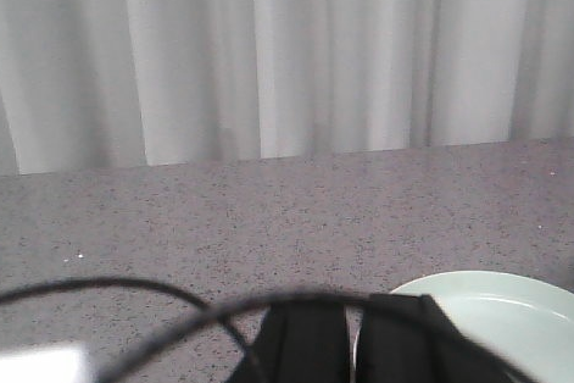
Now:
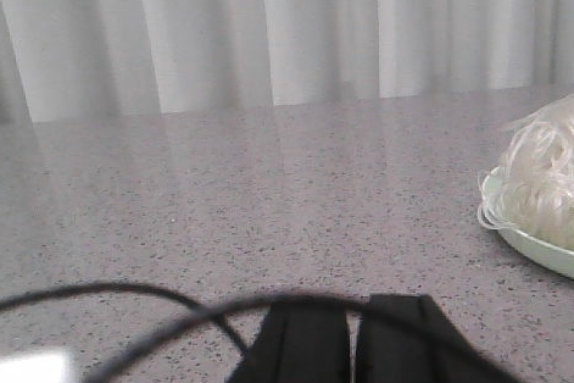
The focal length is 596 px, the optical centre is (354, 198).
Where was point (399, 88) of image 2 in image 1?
[280, 147]
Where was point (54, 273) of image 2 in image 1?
out of view
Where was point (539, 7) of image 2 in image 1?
[416, 75]
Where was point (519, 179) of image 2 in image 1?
hidden
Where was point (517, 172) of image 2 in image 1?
hidden
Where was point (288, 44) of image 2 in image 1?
[162, 105]
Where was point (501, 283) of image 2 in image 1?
out of view
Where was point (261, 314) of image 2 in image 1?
on the gripper
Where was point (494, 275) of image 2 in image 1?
out of view
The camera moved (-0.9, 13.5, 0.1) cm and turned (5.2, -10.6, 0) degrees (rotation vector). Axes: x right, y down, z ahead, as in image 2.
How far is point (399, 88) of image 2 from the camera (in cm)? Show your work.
Same point in image 1: (280, 147)
Lens distortion: small
With the camera's turn undone = (280, 147) rotated by (-5.2, 10.6, 0) degrees = (391, 202)
Shift in y = 202 - 88 = 114 px
Pixels from centre = 202 - 198 = 4 px
Depth = (focal length × move down - pixels from centre × move ahead) / shift = (596 × 13.5 - 4 × 0.1) / 114 = (8046 - 0.4) / 114 = 8045.6 / 114 = 70.6 cm
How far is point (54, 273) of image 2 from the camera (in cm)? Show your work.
Same point in image 1: out of view, so can't triangulate
Depth by eye ≈ 34.9 cm
